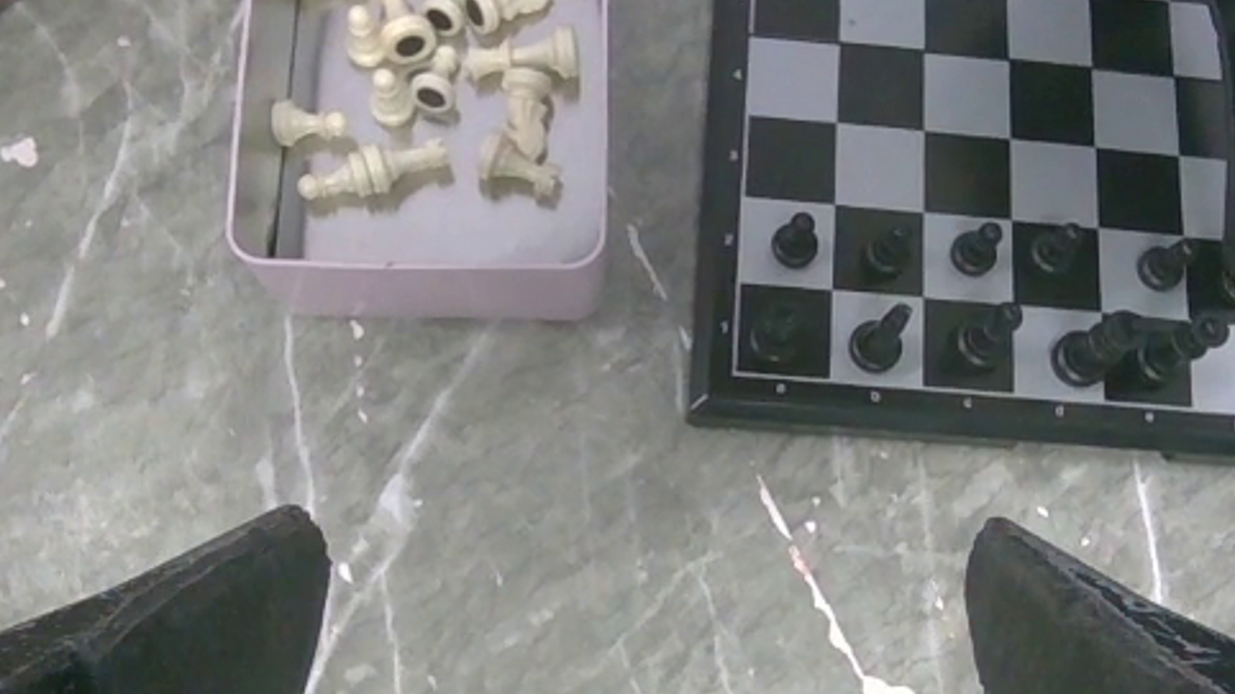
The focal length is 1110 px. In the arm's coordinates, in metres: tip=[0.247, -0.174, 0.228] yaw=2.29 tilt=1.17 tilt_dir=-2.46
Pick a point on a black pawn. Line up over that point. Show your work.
Black pawn: pixel (798, 234)
Going straight down, the gripper lands at: (608, 642)
Gap right in the image ≈ 0.057 m
Gap up in the image ≈ 0.131 m
Image right, in the arm's axes = (cos(yaw), sin(yaw)) = (cos(2.29), sin(2.29)) = (-0.659, 0.752)
Image up, in the arm's axes = (-sin(yaw), cos(yaw)) = (-0.752, -0.659)
Move = gap right × image right + gap up × image up = 0.057 × (-0.659, 0.752) + 0.131 × (-0.752, -0.659) = (-0.136, -0.043) m
Target = tip + move = (0.247, -0.174) + (-0.136, -0.043) = (0.111, -0.217) m
Length of the move = √((-0.136)² + (-0.043)²) = 0.143 m
Lined up to begin with (within 0.02 m)? 0.143 ≥ 0.02, so no
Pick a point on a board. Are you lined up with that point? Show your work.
Board: pixel (964, 34)
Going straight down, the gripper lands at: (608, 642)
Gap right in the image ≈ 0.123 m
Gap up in the image ≈ 0.219 m
Image right, in the arm's axes = (cos(yaw), sin(yaw)) = (cos(2.29), sin(2.29)) = (-0.659, 0.752)
Image up, in the arm's axes = (-sin(yaw), cos(yaw)) = (-0.752, -0.659)
Move = gap right × image right + gap up × image up = 0.123 × (-0.659, 0.752) + 0.219 × (-0.752, -0.659) = (-0.246, -0.052) m
Target = tip + move = (0.247, -0.174) + (-0.246, -0.052) = (0.001, -0.226) m
Length of the move = √((-0.246)² + (-0.052)²) = 0.251 m
Lined up (within 0.02 m)? 0.251 ≥ 0.02, so no
